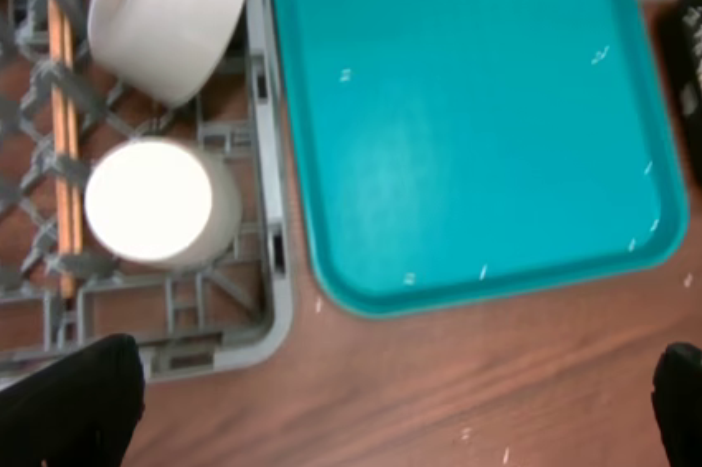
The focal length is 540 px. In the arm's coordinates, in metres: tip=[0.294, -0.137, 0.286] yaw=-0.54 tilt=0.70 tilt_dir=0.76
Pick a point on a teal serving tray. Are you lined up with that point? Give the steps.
Teal serving tray: at (450, 91)
Going straight down, the gripper lands at: (307, 309)
Offset right in the image: about 0.103 m
Offset up in the image: about 0.168 m
Image right, in the arm's axes = (cos(yaw), sin(yaw)) = (cos(-0.54), sin(-0.54)) = (0.858, -0.514)
Image up, in the arm's axes = (-sin(yaw), cos(yaw)) = (0.514, 0.858)
Move = offset right * image right + offset up * image up = 0.103 * (0.858, -0.514) + 0.168 * (0.514, 0.858) = (0.175, 0.091) m
New position = tip + move = (0.294, -0.137) + (0.175, 0.091) = (0.469, -0.046) m
Distance to move = sqrt(0.175^2 + 0.091^2) = 0.197 m
Lined up (within 0.02 m)? 0.197 >= 0.02, so no
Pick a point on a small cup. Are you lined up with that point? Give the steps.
Small cup: at (167, 202)
Going straight down, the gripper lands at: (307, 309)
Offset right in the image: about -0.075 m
Offset up in the image: about 0.054 m
Image right, in the arm's axes = (cos(yaw), sin(yaw)) = (cos(-0.54), sin(-0.54)) = (0.858, -0.514)
Image up, in the arm's axes = (-sin(yaw), cos(yaw)) = (0.514, 0.858)
Move = offset right * image right + offset up * image up = -0.075 * (0.858, -0.514) + 0.054 * (0.514, 0.858) = (-0.037, 0.085) m
New position = tip + move = (0.294, -0.137) + (-0.037, 0.085) = (0.257, -0.052) m
Distance to move = sqrt((-0.037)^2 + 0.085^2) = 0.093 m
Lined up (within 0.02 m)? 0.093 >= 0.02, so no
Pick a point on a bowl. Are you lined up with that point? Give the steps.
Bowl: at (169, 17)
Going straight down, the gripper lands at: (307, 309)
Offset right in the image: about -0.082 m
Offset up in the image: about 0.147 m
Image right, in the arm's axes = (cos(yaw), sin(yaw)) = (cos(-0.54), sin(-0.54)) = (0.858, -0.514)
Image up, in the arm's axes = (-sin(yaw), cos(yaw)) = (0.514, 0.858)
Move = offset right * image right + offset up * image up = -0.082 * (0.858, -0.514) + 0.147 * (0.514, 0.858) = (0.005, 0.168) m
New position = tip + move = (0.294, -0.137) + (0.005, 0.168) = (0.299, 0.031) m
Distance to move = sqrt(0.005^2 + 0.168^2) = 0.168 m
Lined up (within 0.02 m)? 0.168 >= 0.02, so no
